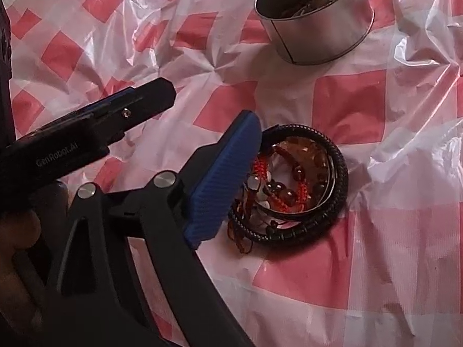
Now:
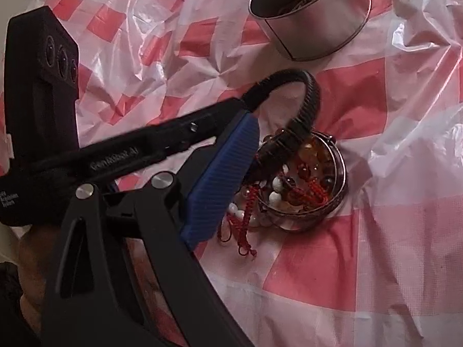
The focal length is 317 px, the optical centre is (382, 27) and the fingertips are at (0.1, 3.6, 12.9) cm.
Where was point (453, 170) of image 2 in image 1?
[449, 179]
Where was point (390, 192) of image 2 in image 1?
[388, 197]
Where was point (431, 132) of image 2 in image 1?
[429, 143]
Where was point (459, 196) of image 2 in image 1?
[454, 203]
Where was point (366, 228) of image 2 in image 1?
[362, 230]
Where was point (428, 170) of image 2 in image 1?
[425, 179]
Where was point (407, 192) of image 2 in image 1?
[404, 197]
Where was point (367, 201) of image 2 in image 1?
[364, 204]
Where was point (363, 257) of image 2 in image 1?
[358, 257]
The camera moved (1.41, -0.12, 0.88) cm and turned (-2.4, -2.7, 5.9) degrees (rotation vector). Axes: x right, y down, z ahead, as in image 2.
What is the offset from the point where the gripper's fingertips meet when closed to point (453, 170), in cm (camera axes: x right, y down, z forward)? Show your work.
Match in image 1: (449, 179)
Lens distortion: too large to triangulate
Estimated depth ≈ 13.3 cm
Right of the camera ≈ 3.3 cm
Down from the camera ≈ 6.6 cm
Offset = (right, down, depth) - fingertips = (3.3, 6.6, 13.3) - (0.1, 3.6, 12.9) = (3.2, 3.0, 0.4) cm
Between the fingers? no
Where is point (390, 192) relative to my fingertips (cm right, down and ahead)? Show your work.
Match in image 1: (388, 197)
Lens distortion: significant, but it mostly cancels in the depth
Corrected for the turn = (388, 197) rotated by (2.4, 2.7, -5.9) degrees = (419, 179)
Disparity in x = 419 - 390 = 29 px
Pixels from centre = 419 - 382 = 37 px
Depth = (focal length × move right - pixels from centre × move ahead) / disparity = (317 × 1.41 - 37 × 0.88) / 29 = (446.97 - 32.56) / 29 = 414.41 / 29 = 14.3 cm
Right of the camera ≈ 0.4 cm
Down from the camera ≈ 8.3 cm
Offset = (right, down, depth) - fingertips = (0.4, 8.3, 14.3) - (0.1, 3.6, 12.9) = (0.3, 4.7, 1.4) cm
Between the fingers? no
